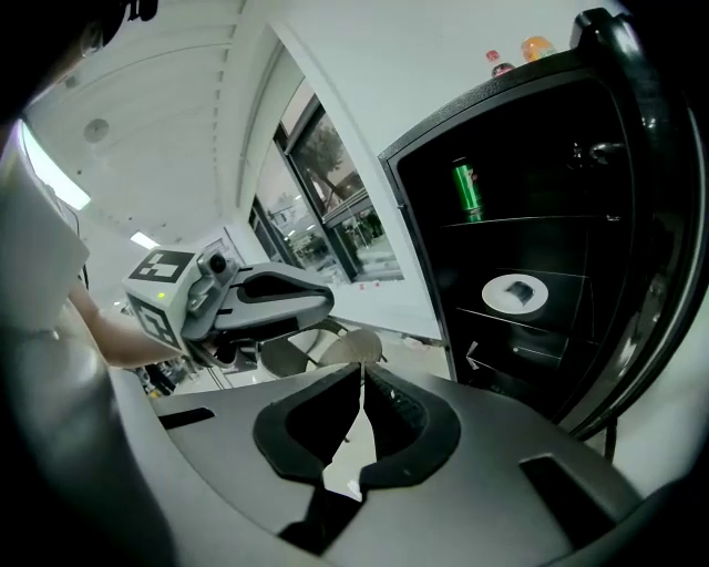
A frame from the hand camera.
Tell me how much more distant pixel (244,219) is than pixel (399,329). In m, please. No need to be exact. Just the number.

1.9

For this image, determine the depth of pixel (325,353). In m, please. No need to be exact. Just the number.

0.9

How far is pixel (297,132) from where the picture was taken, in m? No need to be exact. Just the number.

1.1

Is pixel (276,196) nearer to the camera than pixel (367,155), or the other way round?

pixel (367,155)

Please compute the straight-line distance between pixel (244,219) and pixel (367,155). In m, please. No need to be exact. Just the number.

3.8

From where this photo was taken, how far away is pixel (376,214), in m? No need to be exact. Just the number.

1.2

